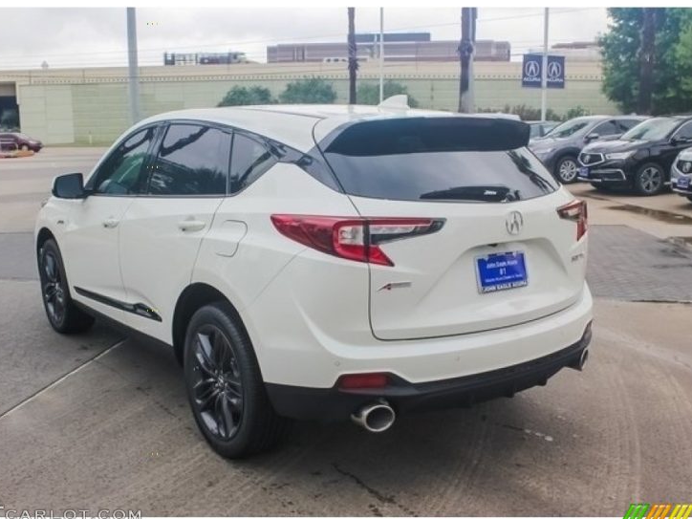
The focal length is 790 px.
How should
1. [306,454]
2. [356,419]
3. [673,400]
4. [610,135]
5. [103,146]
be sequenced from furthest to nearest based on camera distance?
[103,146], [610,135], [673,400], [306,454], [356,419]

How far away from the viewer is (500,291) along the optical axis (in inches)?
144

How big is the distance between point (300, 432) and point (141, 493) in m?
0.97

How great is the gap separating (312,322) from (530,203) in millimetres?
1270

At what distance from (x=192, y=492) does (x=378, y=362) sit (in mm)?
1092

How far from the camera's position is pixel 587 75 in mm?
66937

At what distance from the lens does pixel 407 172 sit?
3582 millimetres

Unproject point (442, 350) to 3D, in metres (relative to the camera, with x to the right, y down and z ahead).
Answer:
(0.42, 0.39, 3.43)

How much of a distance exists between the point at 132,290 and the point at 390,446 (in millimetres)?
1812

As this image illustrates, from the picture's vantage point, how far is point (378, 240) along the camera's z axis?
3.32 m

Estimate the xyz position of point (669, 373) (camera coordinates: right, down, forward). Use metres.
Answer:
(2.19, 0.77, 5.36)

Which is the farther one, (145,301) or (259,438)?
(145,301)

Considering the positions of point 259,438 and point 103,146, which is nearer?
point 259,438

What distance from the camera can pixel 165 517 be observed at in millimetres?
3409

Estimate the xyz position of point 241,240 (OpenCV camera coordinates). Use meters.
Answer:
(-0.49, -0.09, 3.65)

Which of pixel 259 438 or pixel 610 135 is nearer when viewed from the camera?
pixel 259 438

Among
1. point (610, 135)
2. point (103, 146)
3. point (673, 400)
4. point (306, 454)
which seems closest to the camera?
point (306, 454)

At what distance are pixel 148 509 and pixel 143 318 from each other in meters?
1.43

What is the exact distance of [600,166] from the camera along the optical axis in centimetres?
1689

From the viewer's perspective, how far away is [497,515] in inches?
134

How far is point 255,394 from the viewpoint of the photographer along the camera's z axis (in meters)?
3.62

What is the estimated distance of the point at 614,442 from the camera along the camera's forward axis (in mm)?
4199

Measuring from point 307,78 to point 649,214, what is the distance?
57.1 meters
